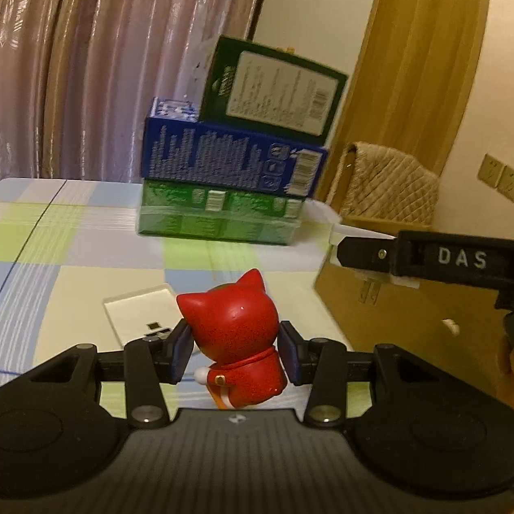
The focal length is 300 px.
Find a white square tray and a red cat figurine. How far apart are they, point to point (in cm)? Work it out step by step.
White square tray: pixel (142, 316), depth ≈ 33.2 cm
Red cat figurine: pixel (234, 332), depth ≈ 13.1 cm
Difference across the image ≈ 11.4 cm
Depth difference = 33.2 - 13.1 = 20.1 cm
Distance = sqrt(difference across the image^2 + depth difference^2) = sqrt(11.4^2 + 20.1^2) = 23.1 cm
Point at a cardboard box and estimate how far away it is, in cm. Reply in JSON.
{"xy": [407, 320], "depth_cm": 27.8}
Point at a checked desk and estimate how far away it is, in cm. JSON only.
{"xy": [41, 259], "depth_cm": 35.6}
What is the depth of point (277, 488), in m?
0.04
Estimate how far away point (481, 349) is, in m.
0.34
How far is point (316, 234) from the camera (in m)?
0.61
